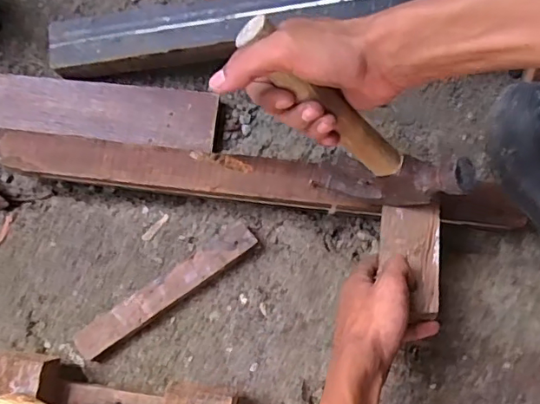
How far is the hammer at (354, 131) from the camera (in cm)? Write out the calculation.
Opposite edges: (238, 32), (466, 193)
Actual span across the line of sight: about 22.5 cm
Span in the image = sqrt((466 - 238)^2 + (193 - 32)^2) = 279 px
Focal length: about 530 px
Depth = focal length * actual span / span in the image = 530 * 22.5 / 279 = 42.7 cm
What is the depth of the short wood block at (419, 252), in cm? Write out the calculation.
Opposite edges: (416, 206), (416, 322)
Actual span across the line of sight: about 10.5 cm
Span in the image = 322 - 206 = 116 px
Depth = focal length * actual span / span in the image = 530 * 10.5 / 116 = 48.0 cm
